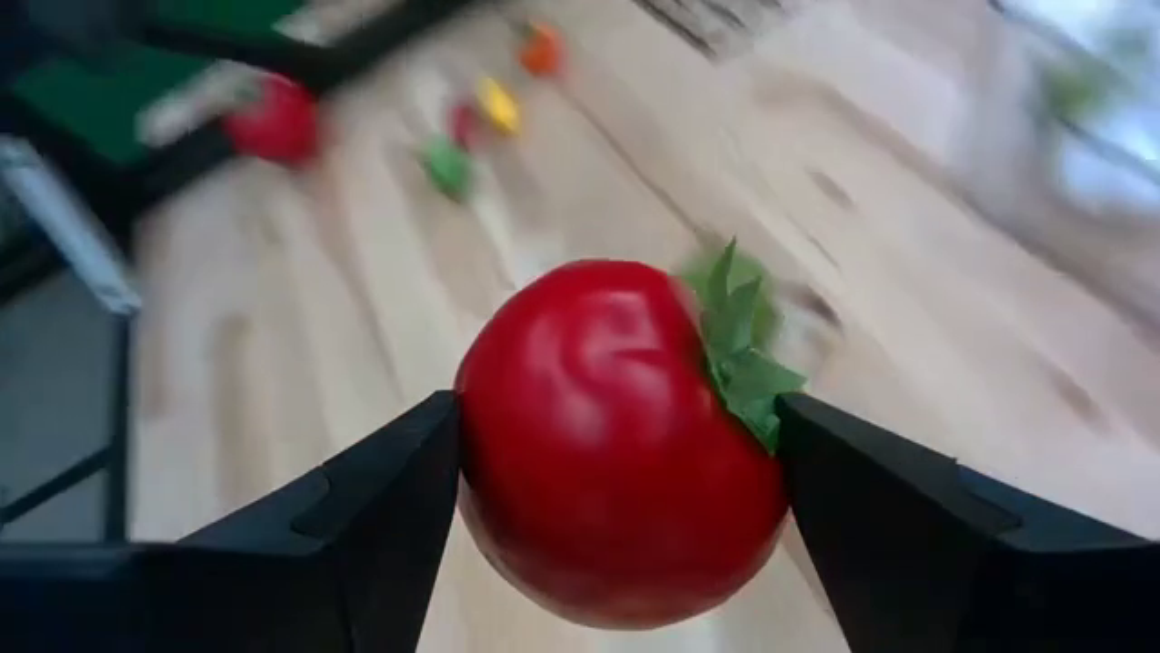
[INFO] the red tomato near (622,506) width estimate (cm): 4.7
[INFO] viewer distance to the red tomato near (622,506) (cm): 8.9
